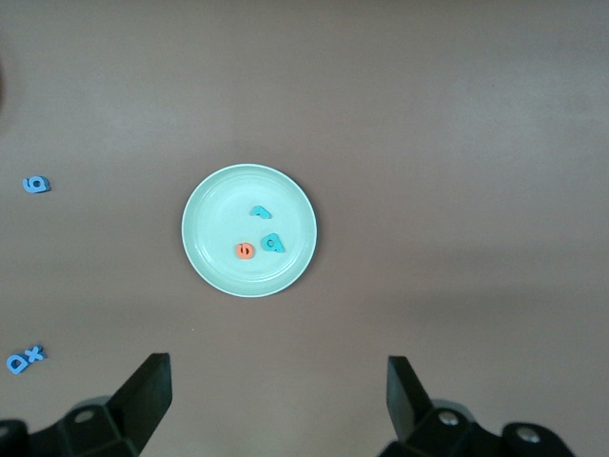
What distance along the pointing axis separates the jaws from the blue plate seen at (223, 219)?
15.9 inches.

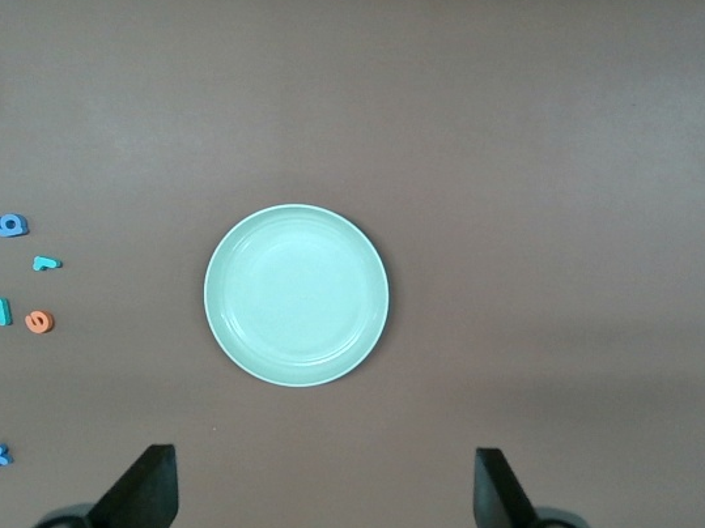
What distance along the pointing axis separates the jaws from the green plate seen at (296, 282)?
15.9 inches.

